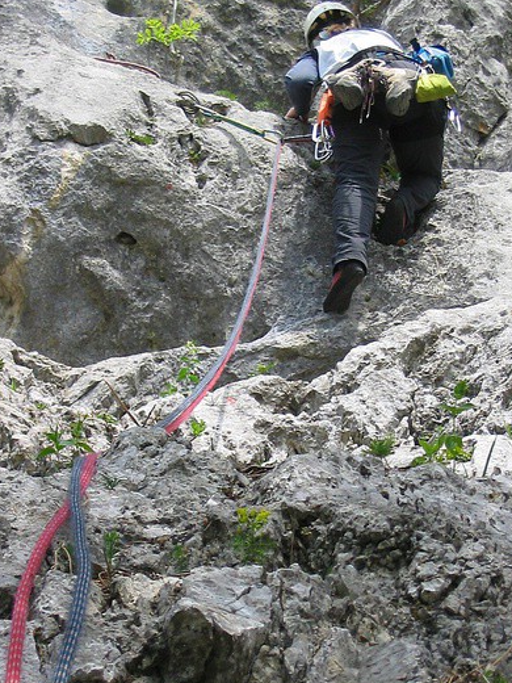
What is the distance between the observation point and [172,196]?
6065mm

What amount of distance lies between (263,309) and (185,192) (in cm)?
92

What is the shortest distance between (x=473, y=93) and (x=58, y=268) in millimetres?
4244

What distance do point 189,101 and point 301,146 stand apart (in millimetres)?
865

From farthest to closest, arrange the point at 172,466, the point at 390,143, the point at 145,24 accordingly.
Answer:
1. the point at 145,24
2. the point at 390,143
3. the point at 172,466

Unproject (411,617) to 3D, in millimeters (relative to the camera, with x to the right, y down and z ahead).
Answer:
(441, 783, 2704)

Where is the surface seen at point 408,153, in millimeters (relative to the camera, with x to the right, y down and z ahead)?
(1062, -1308, 6592)

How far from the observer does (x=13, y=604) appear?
106 inches

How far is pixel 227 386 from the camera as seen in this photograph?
471cm

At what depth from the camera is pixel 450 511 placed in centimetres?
307

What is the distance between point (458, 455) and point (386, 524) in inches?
33.5

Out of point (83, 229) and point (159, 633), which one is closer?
point (159, 633)

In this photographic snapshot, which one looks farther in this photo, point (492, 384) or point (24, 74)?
point (24, 74)

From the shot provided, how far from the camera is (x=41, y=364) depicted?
4.99 metres

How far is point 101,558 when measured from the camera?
2.99m

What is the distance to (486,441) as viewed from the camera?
3987mm

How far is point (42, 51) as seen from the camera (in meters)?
6.93

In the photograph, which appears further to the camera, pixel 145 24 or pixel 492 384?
pixel 145 24

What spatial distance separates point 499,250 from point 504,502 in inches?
124

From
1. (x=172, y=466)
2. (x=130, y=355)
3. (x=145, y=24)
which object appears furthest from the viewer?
(x=145, y=24)

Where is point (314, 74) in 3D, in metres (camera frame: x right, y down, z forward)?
(0.44, -2.02, 7.19)

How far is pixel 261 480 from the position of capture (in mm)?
3412

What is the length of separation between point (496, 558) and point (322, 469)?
78cm
